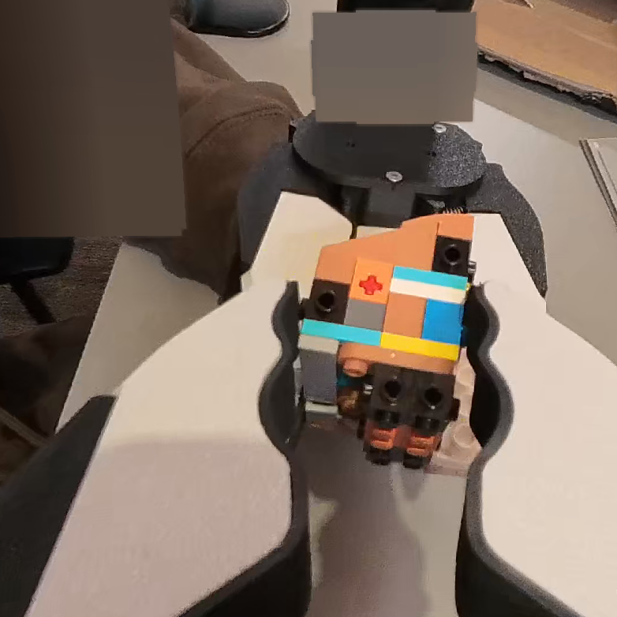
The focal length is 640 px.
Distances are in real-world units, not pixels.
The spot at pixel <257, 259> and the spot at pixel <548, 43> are thirty-nine centimetres apart.
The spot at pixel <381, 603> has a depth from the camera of twenty-seven centimetres.
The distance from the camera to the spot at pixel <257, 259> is nineteen centimetres.
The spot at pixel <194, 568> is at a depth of seven centimetres.
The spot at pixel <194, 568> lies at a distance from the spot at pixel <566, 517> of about four centimetres.
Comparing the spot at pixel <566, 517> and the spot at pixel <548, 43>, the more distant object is the spot at pixel <548, 43>.
